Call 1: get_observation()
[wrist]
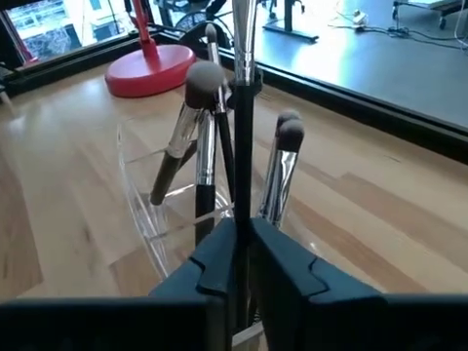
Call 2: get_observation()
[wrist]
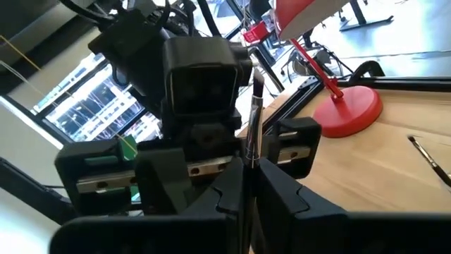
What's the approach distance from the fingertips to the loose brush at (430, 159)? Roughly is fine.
0.20 m
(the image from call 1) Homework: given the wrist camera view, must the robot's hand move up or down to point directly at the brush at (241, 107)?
Up
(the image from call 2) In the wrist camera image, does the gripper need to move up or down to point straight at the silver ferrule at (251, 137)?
Up
